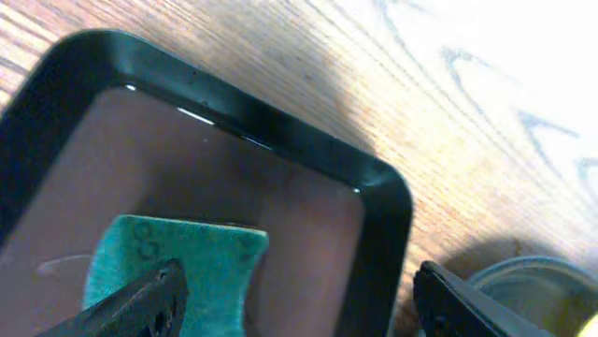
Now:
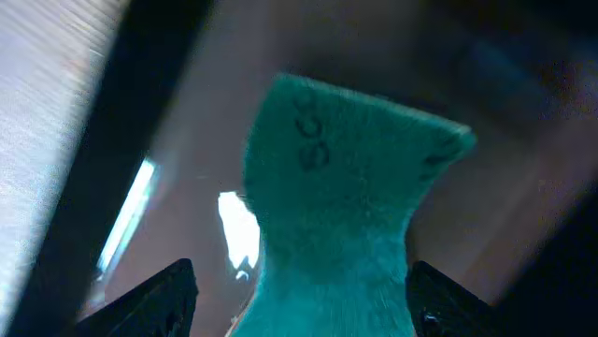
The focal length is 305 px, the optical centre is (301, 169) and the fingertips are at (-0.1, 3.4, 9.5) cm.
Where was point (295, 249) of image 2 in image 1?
out of view
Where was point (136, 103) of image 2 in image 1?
out of view
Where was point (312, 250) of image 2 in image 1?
out of view
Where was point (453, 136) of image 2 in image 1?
[254, 239]
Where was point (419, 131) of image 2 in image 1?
[230, 239]
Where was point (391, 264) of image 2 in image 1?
out of view
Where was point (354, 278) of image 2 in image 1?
out of view
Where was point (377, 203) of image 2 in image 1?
[210, 300]
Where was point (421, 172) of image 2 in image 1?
[239, 268]
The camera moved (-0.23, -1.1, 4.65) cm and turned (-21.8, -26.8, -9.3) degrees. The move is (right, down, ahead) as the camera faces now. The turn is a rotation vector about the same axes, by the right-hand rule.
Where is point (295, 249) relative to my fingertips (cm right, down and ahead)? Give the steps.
Match in image 1: out of view, so can't triangulate
Depth by eye ≈ 11.4 cm
Right of the camera = (x - centre x) · depth / focal length = (295 - 301) · 11.4 / 305 = -0.2 cm
Down from the camera = (y - centre y) · depth / focal length = (249 - 169) · 11.4 / 305 = 3.0 cm
From the fingertips = (right, down, depth) - fingertips = (-0.2, 3.0, 11.4) - (-0.1, 3.4, 9.5) = (-0.1, -0.4, 1.9) cm
Would closing now pinch that exact spot? no
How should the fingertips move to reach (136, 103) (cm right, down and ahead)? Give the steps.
Match in image 1: out of view, so can't triangulate
Depth by eye ≈ 13.3 cm
Right of the camera = (x - centre x) · depth / focal length = (136 - 301) · 13.3 / 305 = -7.2 cm
Down from the camera = (y - centre y) · depth / focal length = (103 - 169) · 13.3 / 305 = -2.9 cm
From the fingertips = (right, down, depth) - fingertips = (-7.2, -2.9, 13.3) - (-0.1, 3.4, 9.5) = (-7.1, -6.3, 3.8) cm
Would closing now pinch that exact spot? no
